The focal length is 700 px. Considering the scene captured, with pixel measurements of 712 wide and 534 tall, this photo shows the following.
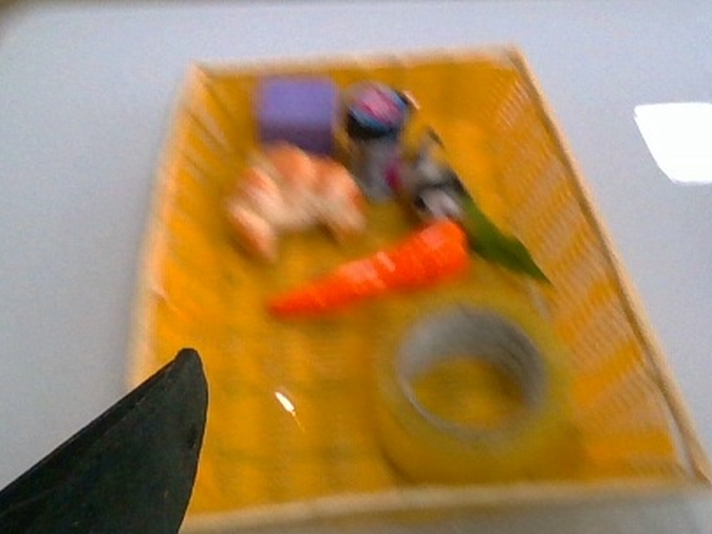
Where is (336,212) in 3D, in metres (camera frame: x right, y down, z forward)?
(-0.013, -0.038, 0.487)

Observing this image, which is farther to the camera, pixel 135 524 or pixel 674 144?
pixel 674 144

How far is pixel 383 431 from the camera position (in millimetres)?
390

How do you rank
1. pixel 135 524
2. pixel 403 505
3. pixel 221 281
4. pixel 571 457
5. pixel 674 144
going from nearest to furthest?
pixel 135 524
pixel 403 505
pixel 571 457
pixel 221 281
pixel 674 144

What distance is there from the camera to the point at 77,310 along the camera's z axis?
469 millimetres

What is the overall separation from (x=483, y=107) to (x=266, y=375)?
275 millimetres

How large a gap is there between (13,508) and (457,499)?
0.261m

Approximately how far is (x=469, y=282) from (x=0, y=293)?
313mm

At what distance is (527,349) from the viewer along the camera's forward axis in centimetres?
40.0

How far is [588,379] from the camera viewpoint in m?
0.391

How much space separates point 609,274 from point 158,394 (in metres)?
0.341

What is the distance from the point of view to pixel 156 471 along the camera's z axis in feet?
0.290

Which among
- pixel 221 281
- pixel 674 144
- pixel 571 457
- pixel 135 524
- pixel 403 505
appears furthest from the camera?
pixel 674 144

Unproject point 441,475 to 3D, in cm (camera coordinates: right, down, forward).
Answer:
(4.5, 10.8, 36.5)

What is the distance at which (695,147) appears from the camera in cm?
56.8

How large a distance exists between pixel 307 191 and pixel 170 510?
0.401 m

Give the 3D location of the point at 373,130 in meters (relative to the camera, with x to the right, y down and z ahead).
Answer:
(0.012, -0.093, 0.475)

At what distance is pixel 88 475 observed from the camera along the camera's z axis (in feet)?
0.253

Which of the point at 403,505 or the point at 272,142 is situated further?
the point at 272,142

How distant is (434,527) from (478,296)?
13.0 centimetres

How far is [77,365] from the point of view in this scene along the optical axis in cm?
44.4

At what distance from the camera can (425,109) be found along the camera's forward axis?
1.840 ft

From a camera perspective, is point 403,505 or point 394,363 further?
point 394,363
